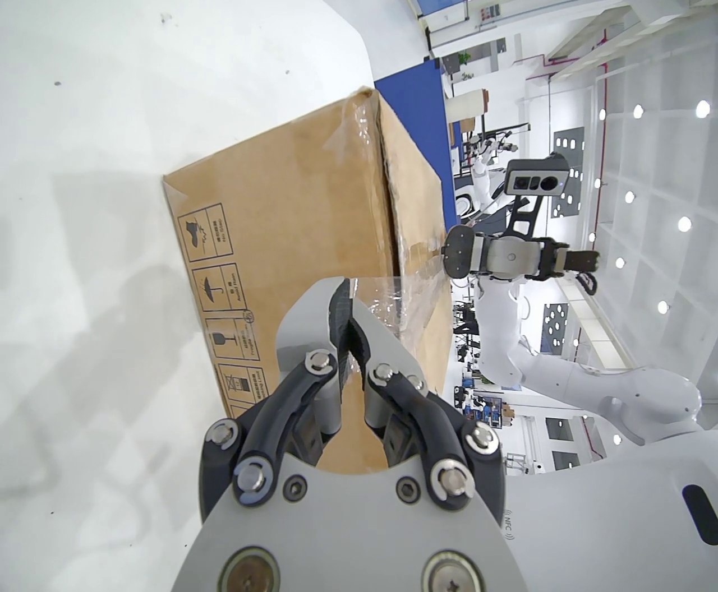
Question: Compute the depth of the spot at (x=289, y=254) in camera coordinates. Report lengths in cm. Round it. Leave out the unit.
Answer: 16

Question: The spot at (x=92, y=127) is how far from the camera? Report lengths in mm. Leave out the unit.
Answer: 147

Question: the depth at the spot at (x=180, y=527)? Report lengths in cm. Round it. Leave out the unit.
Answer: 18

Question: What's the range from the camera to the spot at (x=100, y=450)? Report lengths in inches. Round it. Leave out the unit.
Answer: 6

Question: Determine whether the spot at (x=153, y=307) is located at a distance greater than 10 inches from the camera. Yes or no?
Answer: no

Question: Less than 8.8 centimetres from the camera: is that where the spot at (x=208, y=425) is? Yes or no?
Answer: no

